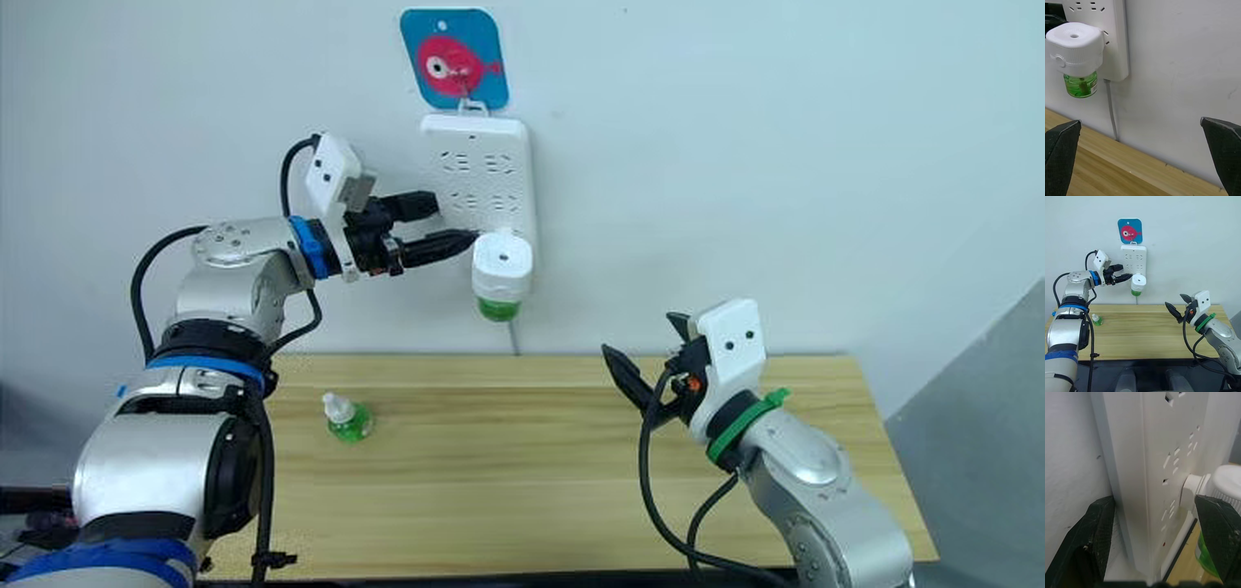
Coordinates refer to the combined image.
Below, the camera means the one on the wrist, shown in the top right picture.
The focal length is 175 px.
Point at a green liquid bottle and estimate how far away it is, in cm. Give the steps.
Pixel: (1080, 85)
Edges: (1066, 87), (1097, 83)
Span in pixels = √((1097 − 1066)² + (87 − 83)²) = 31 px
Actual span ≈ 4.3 cm
Distance = focal length × actual span / span in pixels = 175 × 4.3 / 31 = 24.3 cm
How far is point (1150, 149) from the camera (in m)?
0.377
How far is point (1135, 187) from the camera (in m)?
0.302
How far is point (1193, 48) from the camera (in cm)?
21.6
